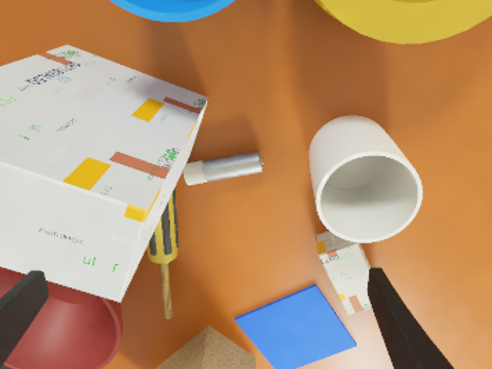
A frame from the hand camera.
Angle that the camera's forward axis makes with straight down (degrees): 28
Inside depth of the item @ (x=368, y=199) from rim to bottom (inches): 2
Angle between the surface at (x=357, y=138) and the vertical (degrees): 0
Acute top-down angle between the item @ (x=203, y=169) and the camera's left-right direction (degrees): 13
